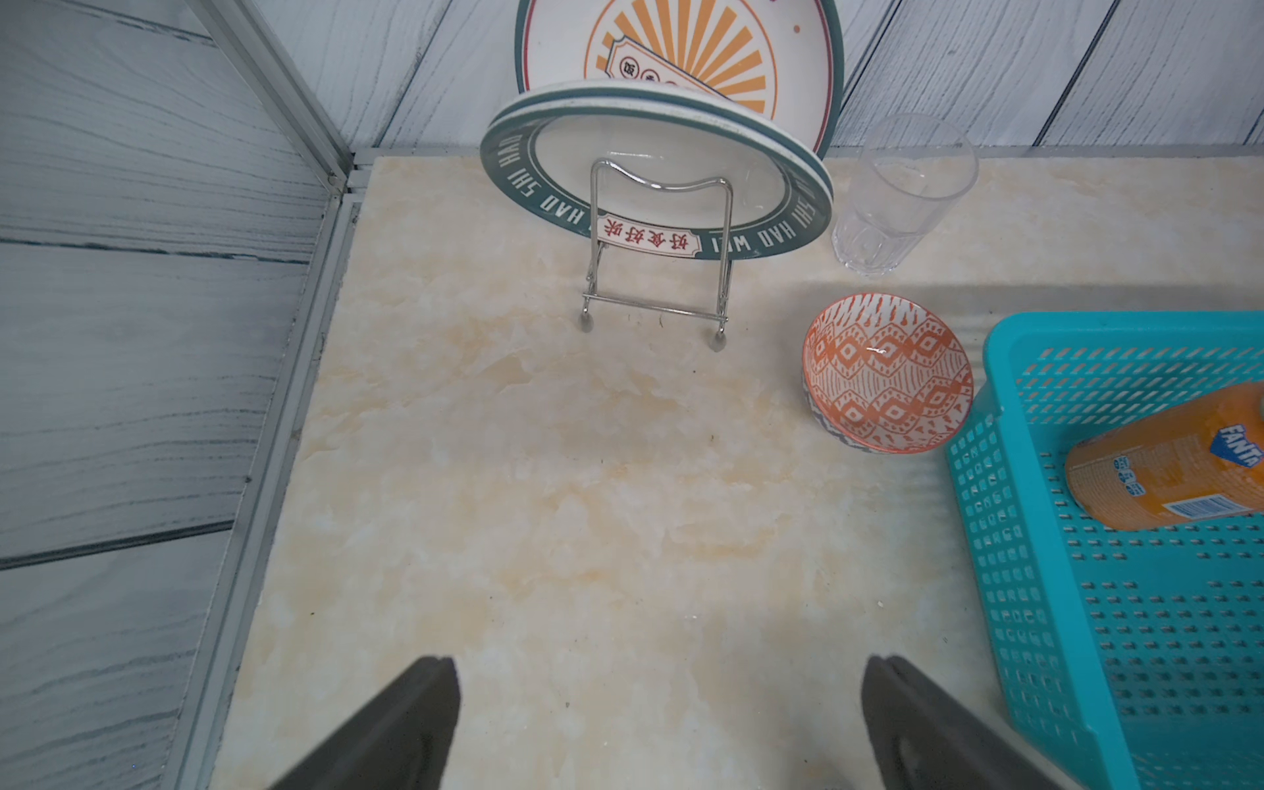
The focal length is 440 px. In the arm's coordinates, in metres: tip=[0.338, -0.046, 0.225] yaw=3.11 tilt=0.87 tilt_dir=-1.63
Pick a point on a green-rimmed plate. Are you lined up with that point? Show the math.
Green-rimmed plate: pixel (757, 53)
Going straight down, the gripper lands at: (638, 636)
Error right in the picture ≈ 0.066 m
Error up in the picture ≈ 0.291 m
Picture right, in the arm's axes = (cos(yaw), sin(yaw)) = (cos(3.11), sin(3.11)) = (-1.000, 0.032)
Picture up, in the arm's axes = (-sin(yaw), cos(yaw)) = (-0.032, -1.000)
Move = error right × picture right + error up × picture up = 0.066 × (-1.000, 0.032) + 0.291 × (-0.032, -1.000) = (-0.075, -0.289) m
New position = tip + move = (0.338, -0.046) + (-0.075, -0.289) = (0.263, -0.335) m
Distance to move = √((-0.075)² + (-0.289)²) = 0.299 m
Lined up (within 0.02 m)? 0.299 ≥ 0.02, so no
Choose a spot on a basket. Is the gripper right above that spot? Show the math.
Basket: pixel (1126, 618)
Going straight down, the gripper lands at: (638, 636)
Error right in the picture ≈ 0.331 m
Error up in the picture ≈ 0.008 m
Picture right, in the arm's axes = (cos(yaw), sin(yaw)) = (cos(3.11), sin(3.11)) = (-1.000, 0.032)
Picture up, in the arm's axes = (-sin(yaw), cos(yaw)) = (-0.032, -1.000)
Move = error right × picture right + error up × picture up = 0.331 × (-1.000, 0.032) + 0.008 × (-0.032, -1.000) = (-0.331, 0.003) m
New position = tip + move = (0.338, -0.046) + (-0.331, 0.003) = (0.007, -0.043) m
Distance to move = √((-0.331)² + 0.003²) = 0.331 m
Lined up (within 0.02 m)? 0.331 ≥ 0.02, so no
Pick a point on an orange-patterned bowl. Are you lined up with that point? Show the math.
Orange-patterned bowl: pixel (889, 380)
Going straight down, the gripper lands at: (638, 636)
Error right in the picture ≈ 0.195 m
Error up in the picture ≈ 0.169 m
Picture right, in the arm's axes = (cos(yaw), sin(yaw)) = (cos(3.11), sin(3.11)) = (-1.000, 0.032)
Picture up, in the arm's axes = (-sin(yaw), cos(yaw)) = (-0.032, -1.000)
Move = error right × picture right + error up × picture up = 0.195 × (-1.000, 0.032) + 0.169 × (-0.032, -1.000) = (-0.200, -0.163) m
New position = tip + move = (0.338, -0.046) + (-0.200, -0.163) = (0.138, -0.209) m
Distance to move = √((-0.200)² + (-0.163)²) = 0.258 m
Lined up (within 0.02 m)? 0.258 ≥ 0.02, so no
